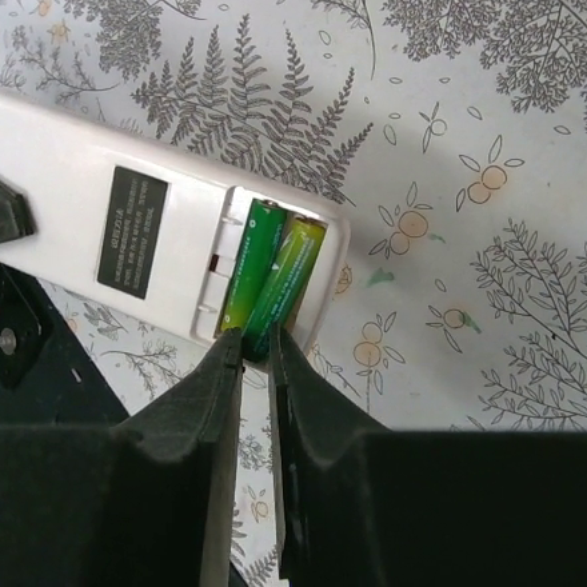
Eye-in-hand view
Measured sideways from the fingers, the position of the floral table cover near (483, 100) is 90 millimeters right.
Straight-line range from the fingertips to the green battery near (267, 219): 35 millimeters.
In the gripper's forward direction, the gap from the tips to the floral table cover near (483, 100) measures 106 millimeters.
